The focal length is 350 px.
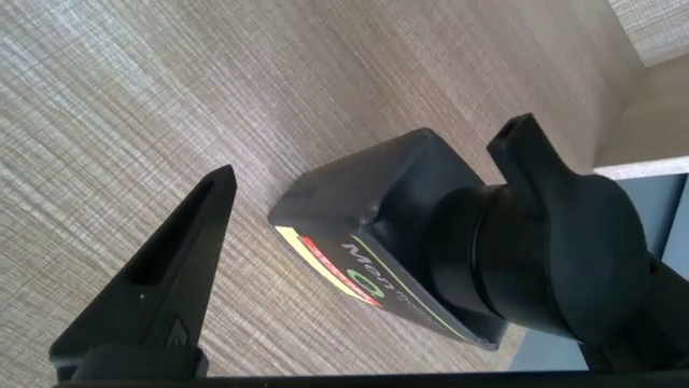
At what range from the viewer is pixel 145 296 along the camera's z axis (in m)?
0.072

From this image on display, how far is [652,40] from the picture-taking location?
0.985 feet
